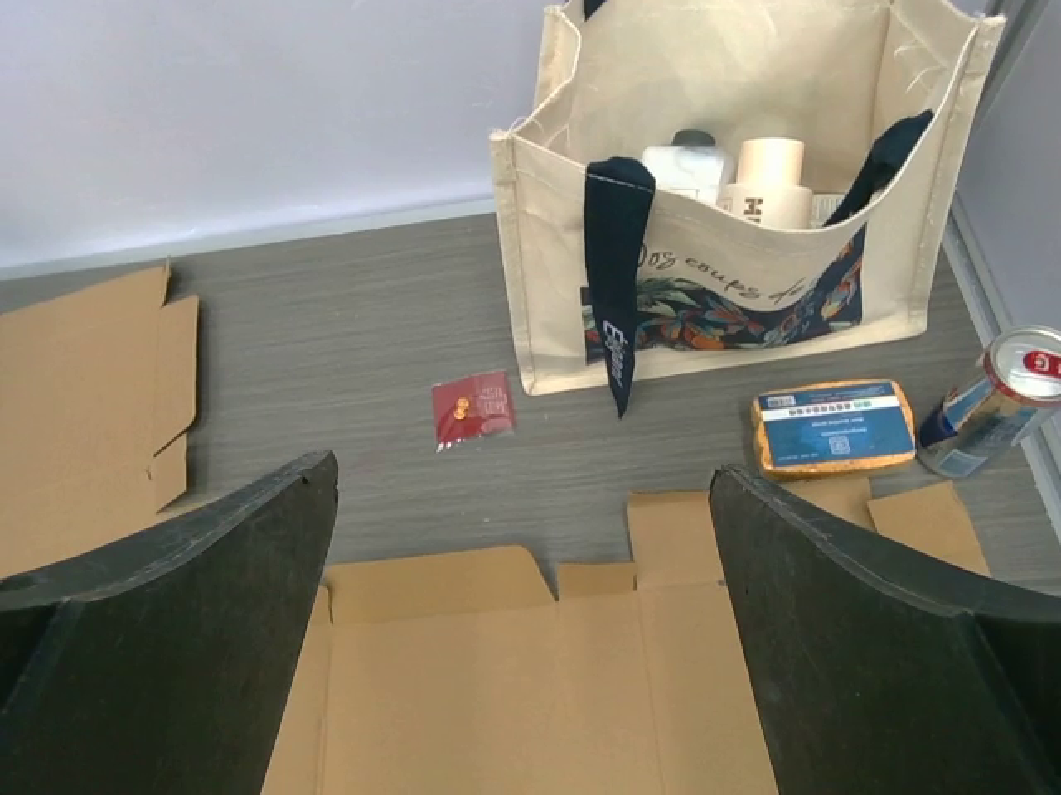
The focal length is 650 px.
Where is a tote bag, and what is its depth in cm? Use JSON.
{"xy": [823, 73], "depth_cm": 49.3}
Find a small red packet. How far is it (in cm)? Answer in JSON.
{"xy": [473, 406], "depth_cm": 57.6}
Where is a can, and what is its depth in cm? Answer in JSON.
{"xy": [1012, 396], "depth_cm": 37.7}
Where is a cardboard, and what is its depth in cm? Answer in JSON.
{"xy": [96, 360], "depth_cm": 67.1}
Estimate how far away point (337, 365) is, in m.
0.623
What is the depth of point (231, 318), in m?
0.671
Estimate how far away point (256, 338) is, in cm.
65.4
